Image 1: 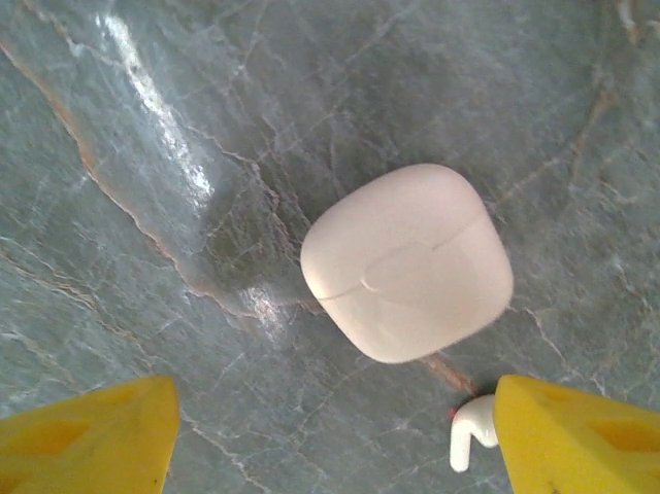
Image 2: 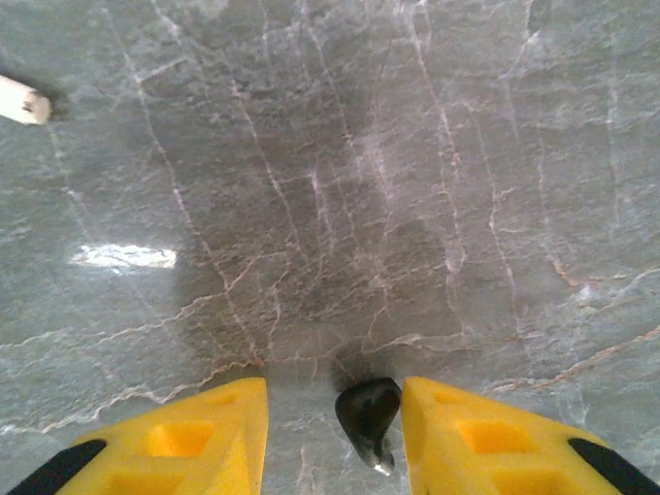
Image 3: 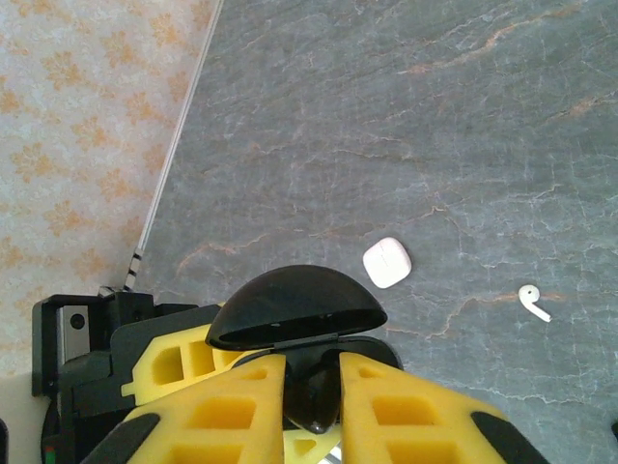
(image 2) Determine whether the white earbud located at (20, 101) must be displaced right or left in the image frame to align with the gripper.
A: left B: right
B
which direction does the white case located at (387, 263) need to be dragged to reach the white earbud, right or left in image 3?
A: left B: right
B
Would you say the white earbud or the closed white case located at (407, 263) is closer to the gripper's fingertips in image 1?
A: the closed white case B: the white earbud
A
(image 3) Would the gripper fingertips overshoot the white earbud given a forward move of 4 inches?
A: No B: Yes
A
